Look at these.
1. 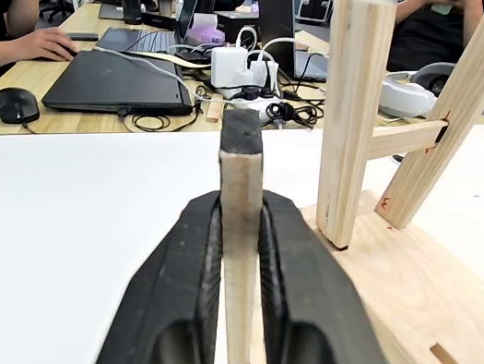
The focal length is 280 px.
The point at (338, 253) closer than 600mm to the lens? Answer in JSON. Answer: {"result": true}
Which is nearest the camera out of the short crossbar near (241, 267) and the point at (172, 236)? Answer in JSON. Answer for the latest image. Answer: {"result": "point at (172, 236)"}
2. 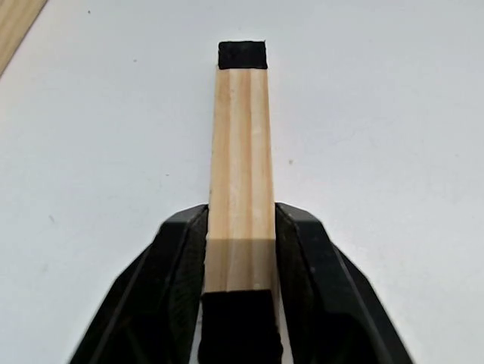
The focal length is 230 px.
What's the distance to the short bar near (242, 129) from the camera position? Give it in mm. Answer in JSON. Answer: {"result_mm": 103}
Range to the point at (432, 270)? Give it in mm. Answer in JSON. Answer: {"result_mm": 94}
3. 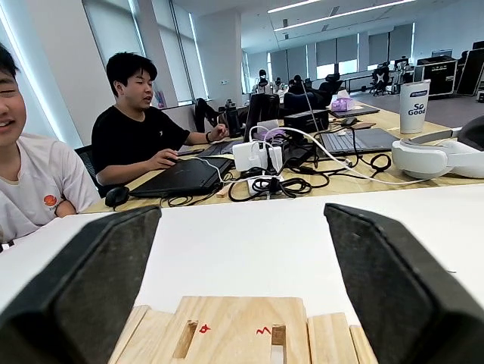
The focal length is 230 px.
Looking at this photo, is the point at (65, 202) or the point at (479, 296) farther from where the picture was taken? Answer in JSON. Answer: {"result": "point at (65, 202)"}
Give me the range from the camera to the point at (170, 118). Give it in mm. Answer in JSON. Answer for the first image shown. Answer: {"result_mm": 557}
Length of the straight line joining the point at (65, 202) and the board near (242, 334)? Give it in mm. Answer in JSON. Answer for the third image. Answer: {"result_mm": 768}
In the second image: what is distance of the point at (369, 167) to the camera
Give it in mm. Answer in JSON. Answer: {"result_mm": 111}
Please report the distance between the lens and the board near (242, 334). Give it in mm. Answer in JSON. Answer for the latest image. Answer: {"result_mm": 210}
